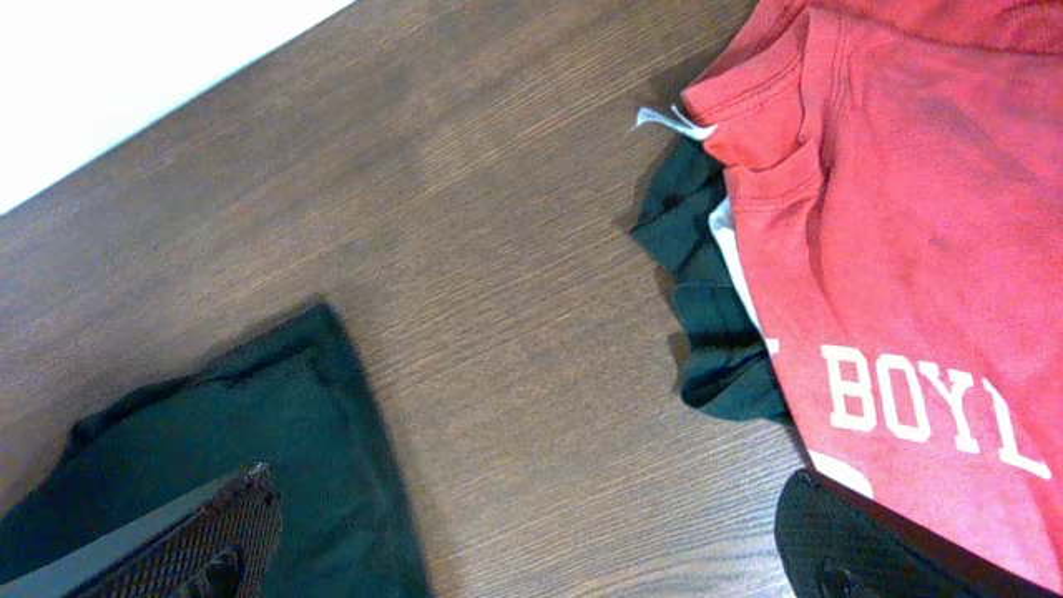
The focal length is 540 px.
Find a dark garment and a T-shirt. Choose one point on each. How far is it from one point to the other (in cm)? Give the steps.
Dark garment: pixel (733, 389), depth ≈ 28.6 cm
T-shirt: pixel (902, 264), depth ≈ 26.4 cm
Difference across the image ≈ 10.0 cm
Depth difference = 28.6 - 26.4 = 2.2 cm
Distance = √(difference across the image² + depth difference²) = √(10.0² + 2.2²) = 10.2 cm
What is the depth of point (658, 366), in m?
0.306
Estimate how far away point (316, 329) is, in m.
0.348
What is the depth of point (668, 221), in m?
0.300
